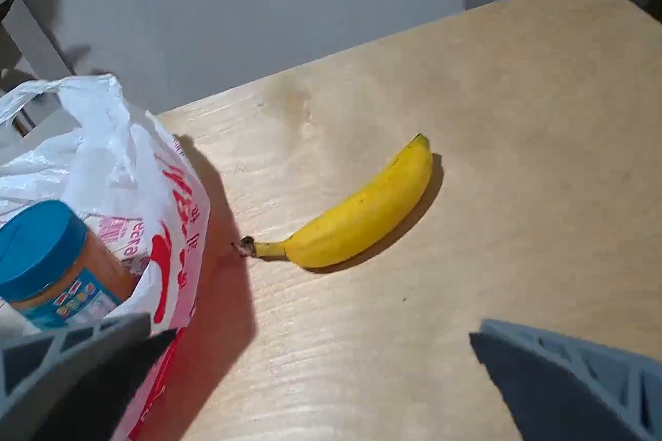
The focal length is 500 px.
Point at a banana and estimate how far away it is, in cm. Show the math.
Position in the image: (372, 212)
Opposite edges: (282, 257), (432, 168)
Apparent size = sqrt((432 - 282)^2 + (257 - 168)^2) = 174 px
Real size ≈ 11.9 cm
Distance = focal length * real size / apparent size = 500 * 11.9 / 174 = 34.2 cm
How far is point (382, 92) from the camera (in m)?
0.471
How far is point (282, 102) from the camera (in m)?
0.514
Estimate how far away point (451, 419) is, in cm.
24.5
